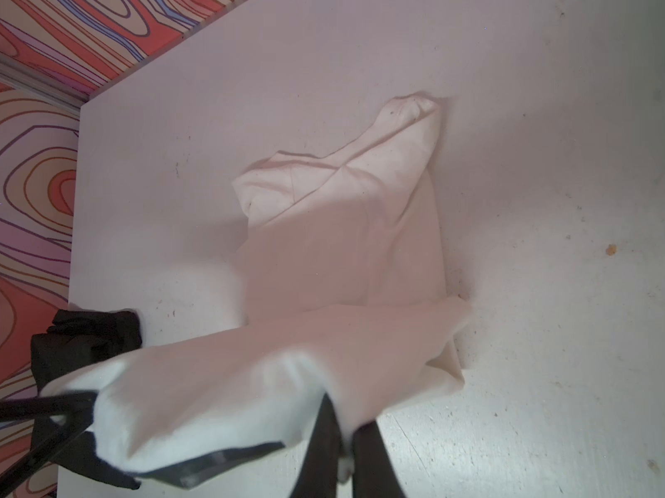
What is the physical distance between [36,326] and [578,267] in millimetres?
838

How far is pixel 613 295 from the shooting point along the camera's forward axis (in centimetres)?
19.4

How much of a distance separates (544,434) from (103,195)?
2.298 feet

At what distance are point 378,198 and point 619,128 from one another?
190 millimetres

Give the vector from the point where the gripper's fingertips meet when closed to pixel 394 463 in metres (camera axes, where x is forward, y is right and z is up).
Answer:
(0.159, 0.054, -0.133)

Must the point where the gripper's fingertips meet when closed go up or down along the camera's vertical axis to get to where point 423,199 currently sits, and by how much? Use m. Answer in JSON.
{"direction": "up", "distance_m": 0.094}

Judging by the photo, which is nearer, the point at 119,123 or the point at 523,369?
the point at 523,369

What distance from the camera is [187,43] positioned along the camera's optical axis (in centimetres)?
45.8

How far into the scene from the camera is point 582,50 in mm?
216

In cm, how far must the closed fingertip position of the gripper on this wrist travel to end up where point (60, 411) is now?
18.5

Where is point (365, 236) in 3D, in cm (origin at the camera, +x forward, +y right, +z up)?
(28.4, 3.4, 1.2)

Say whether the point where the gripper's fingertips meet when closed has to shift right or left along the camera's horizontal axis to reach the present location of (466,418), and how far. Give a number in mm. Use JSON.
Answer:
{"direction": "right", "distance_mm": 110}

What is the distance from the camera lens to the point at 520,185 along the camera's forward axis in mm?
227

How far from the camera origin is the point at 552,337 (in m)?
0.21

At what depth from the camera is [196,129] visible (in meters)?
0.43

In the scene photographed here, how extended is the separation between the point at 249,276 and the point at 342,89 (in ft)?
0.77

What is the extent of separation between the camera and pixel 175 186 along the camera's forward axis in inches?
17.16

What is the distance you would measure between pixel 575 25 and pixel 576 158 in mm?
105

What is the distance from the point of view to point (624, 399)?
18.7 centimetres

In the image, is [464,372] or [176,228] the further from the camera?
[176,228]

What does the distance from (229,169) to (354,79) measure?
0.642 feet

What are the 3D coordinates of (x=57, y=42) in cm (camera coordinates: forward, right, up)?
(50.8, -48.4, 34.3)

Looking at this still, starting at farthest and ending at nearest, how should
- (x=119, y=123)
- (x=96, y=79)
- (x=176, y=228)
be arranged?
(x=96, y=79) → (x=119, y=123) → (x=176, y=228)

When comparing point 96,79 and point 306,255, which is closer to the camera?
point 306,255

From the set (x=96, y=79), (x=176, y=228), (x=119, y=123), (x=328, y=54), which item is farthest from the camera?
(x=96, y=79)

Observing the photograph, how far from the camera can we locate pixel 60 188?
0.60m

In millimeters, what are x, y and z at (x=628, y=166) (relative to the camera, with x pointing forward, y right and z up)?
(197, 218, 57)
